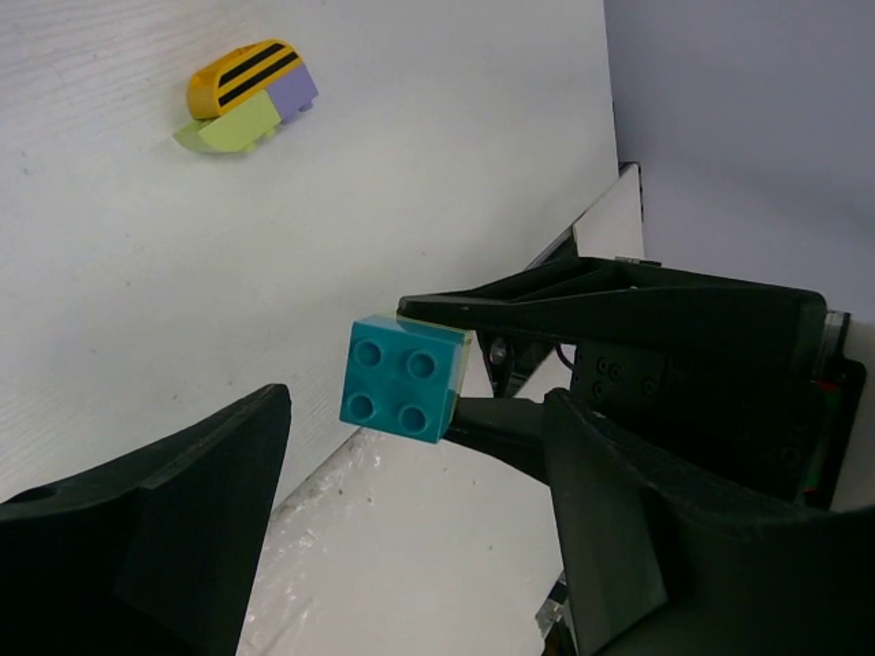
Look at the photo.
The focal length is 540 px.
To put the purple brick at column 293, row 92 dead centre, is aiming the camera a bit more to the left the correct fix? yes
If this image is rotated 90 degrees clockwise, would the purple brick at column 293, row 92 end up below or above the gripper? above
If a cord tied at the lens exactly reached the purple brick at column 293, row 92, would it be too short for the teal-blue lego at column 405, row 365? no
